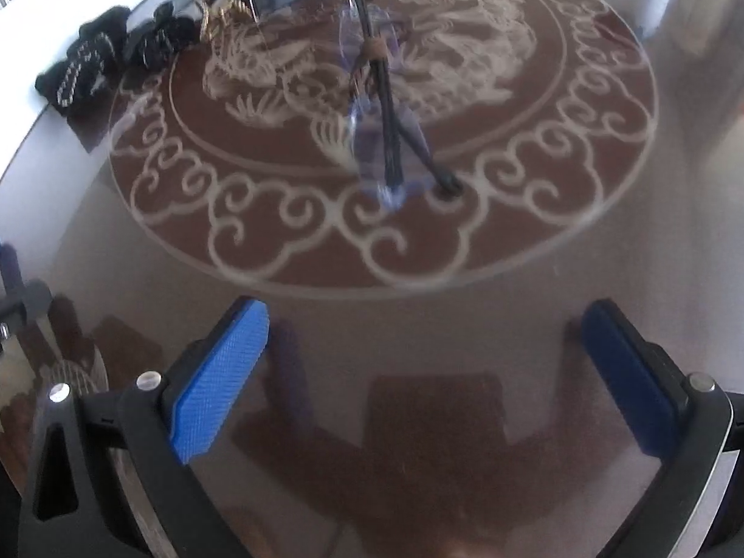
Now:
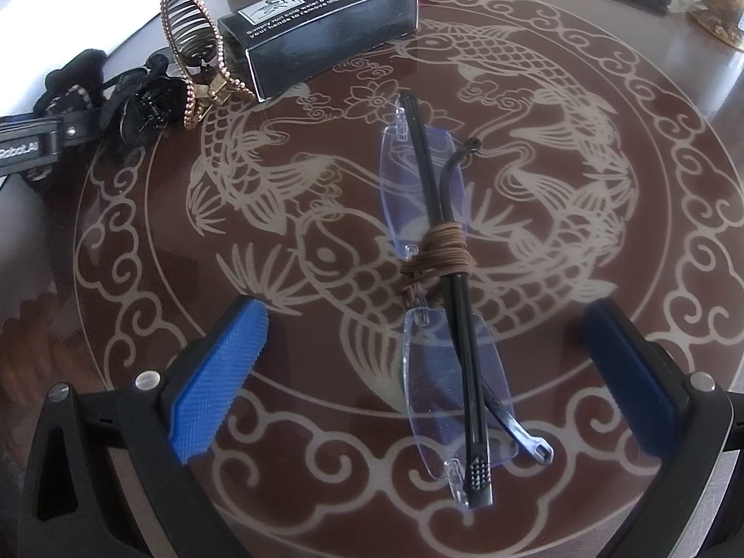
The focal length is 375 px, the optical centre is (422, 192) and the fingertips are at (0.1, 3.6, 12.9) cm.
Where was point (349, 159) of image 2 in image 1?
[320, 39]
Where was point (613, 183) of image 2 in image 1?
[514, 38]
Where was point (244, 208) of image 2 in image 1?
[246, 76]
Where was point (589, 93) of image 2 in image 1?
out of view
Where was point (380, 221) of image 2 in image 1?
[340, 67]
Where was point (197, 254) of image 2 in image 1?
[209, 110]
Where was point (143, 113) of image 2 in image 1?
[159, 45]
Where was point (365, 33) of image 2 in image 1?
out of view
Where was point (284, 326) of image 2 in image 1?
[272, 131]
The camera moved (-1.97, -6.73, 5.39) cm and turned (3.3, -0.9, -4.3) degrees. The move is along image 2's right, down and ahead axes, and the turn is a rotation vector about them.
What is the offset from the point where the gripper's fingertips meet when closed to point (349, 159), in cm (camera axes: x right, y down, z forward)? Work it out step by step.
Match in image 1: (320, 39)
Lens distortion: too large to triangulate
Depth ≈ 15.2 cm
Right of the camera = (x − centre x) × depth / focal length = (349 − 422) × 15.2 / 375 = -3.0 cm
Down from the camera = (y − centre y) × depth / focal length = (159 − 192) × 15.2 / 375 = -1.3 cm
Offset = (right, down, depth) − fingertips = (-3.0, -1.3, 15.2) − (0.1, 3.6, 12.9) = (-3.1, -4.9, 2.3) cm
Between the fingers? no
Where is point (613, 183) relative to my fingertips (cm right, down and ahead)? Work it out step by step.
Match in image 1: (514, 38)
Lens distortion: too large to triangulate
Depth ≈ 14.5 cm
Right of the camera ≈ 8.1 cm
Down from the camera ≈ -0.4 cm
Offset = (right, down, depth) − fingertips = (8.1, -0.4, 14.5) − (0.1, 3.6, 12.9) = (8.0, -4.0, 1.6) cm
Between the fingers? no
